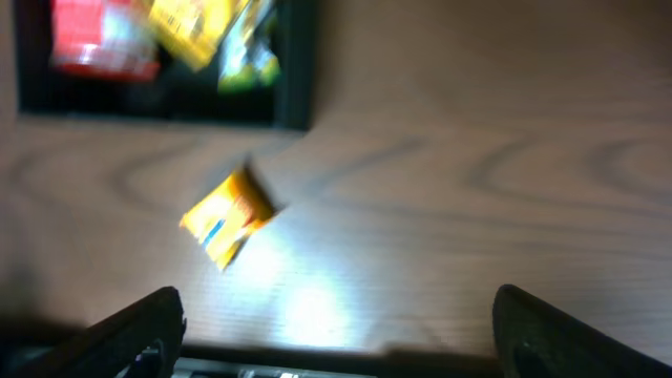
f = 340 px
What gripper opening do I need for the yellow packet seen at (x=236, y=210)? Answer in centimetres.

4.9 cm

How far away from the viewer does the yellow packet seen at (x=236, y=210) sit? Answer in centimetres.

28.2 cm

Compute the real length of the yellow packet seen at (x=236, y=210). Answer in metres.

0.069 m

